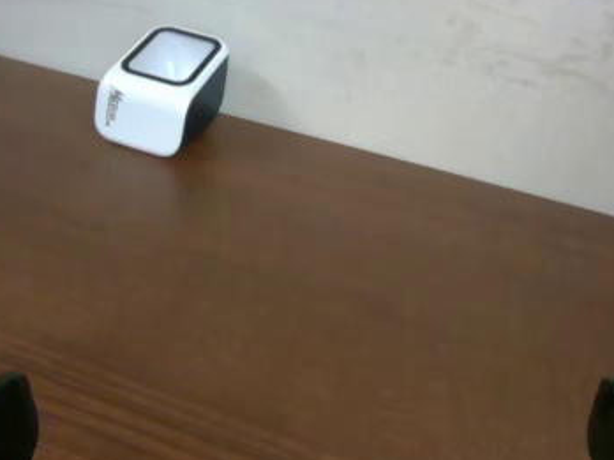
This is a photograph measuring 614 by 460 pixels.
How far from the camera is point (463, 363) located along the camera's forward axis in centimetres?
37.6

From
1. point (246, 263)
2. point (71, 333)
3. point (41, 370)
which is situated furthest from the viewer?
point (246, 263)

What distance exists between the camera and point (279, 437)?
0.995 ft

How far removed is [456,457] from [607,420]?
0.243 metres

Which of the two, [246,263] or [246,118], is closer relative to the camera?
[246,263]

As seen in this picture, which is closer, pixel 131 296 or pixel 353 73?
pixel 131 296

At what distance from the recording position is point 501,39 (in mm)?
546

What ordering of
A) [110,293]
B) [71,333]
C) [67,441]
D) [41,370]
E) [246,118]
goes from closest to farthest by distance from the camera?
[67,441]
[41,370]
[71,333]
[110,293]
[246,118]

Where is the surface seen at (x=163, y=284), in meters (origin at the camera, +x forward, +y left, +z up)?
(0.387, 0.096, -0.036)

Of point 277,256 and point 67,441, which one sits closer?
point 67,441

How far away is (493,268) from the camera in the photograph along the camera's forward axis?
0.480 meters

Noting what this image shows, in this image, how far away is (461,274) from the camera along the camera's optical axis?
46.3cm

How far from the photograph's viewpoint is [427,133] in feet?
2.001

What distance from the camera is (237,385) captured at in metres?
0.327

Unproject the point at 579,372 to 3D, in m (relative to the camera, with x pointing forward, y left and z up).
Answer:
(0.389, -0.184, -0.096)

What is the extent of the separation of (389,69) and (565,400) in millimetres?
361

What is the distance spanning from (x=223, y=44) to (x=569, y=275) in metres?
0.392

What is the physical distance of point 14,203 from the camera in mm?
433

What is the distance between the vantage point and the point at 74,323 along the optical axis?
0.343m

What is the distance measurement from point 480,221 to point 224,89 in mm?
314

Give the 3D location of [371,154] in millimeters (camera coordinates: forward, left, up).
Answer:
(629, -71, 84)

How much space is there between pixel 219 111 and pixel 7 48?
277mm

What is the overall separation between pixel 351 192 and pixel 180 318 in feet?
0.778
